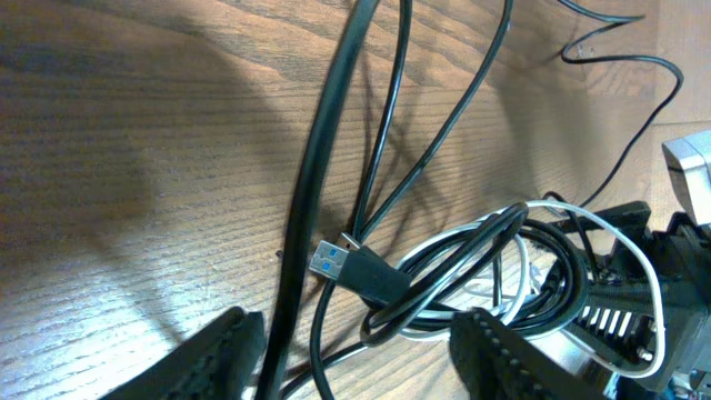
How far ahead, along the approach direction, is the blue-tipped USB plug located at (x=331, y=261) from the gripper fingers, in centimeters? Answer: 3.0cm
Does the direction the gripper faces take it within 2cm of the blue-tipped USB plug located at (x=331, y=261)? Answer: Yes
